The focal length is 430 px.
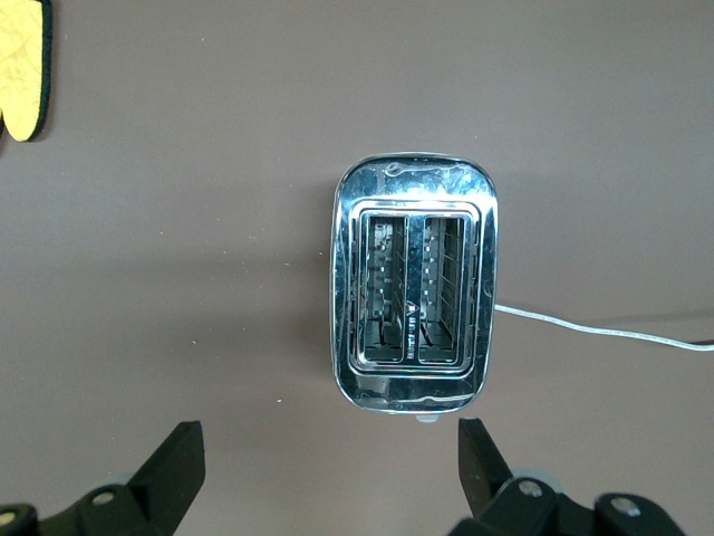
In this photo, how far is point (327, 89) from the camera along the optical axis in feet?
1.806

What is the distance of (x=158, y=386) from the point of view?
24.18 inches

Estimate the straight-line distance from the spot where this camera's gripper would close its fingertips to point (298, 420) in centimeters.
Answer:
48.3

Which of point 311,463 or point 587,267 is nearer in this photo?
point 587,267

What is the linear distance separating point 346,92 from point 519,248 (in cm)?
30.4

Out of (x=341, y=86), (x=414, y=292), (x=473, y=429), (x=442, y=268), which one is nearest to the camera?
(x=473, y=429)

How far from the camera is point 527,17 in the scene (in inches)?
20.92

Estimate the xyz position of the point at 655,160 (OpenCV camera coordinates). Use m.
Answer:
(0.381, -0.141, 0.551)

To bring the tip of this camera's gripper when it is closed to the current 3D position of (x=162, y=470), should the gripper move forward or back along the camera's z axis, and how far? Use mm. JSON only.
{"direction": "back", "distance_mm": 44}

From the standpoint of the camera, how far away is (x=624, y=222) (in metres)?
0.563

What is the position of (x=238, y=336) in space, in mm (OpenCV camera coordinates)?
(-169, 93, 600)

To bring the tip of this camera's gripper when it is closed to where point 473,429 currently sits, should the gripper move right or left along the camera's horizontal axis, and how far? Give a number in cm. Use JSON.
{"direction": "right", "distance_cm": 4.6}

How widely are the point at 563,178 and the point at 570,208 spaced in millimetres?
40

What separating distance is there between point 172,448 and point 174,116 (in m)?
0.534

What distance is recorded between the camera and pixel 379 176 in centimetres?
38.8

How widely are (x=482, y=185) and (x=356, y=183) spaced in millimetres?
114

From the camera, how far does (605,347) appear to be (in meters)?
0.587

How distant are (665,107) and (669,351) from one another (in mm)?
322

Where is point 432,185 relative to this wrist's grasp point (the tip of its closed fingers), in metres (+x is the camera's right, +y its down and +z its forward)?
(0.076, -0.135, 0.223)

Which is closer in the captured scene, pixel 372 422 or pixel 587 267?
pixel 587 267

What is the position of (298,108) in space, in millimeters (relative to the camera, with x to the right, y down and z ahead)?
(-79, -207, 555)

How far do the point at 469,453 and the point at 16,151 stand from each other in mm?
694

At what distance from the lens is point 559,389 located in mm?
597

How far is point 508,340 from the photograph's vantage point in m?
0.590

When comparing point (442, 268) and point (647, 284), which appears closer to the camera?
point (442, 268)

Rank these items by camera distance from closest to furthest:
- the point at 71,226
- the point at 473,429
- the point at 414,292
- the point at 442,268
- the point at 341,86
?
the point at 473,429
the point at 414,292
the point at 442,268
the point at 341,86
the point at 71,226

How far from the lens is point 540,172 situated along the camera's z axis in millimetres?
557
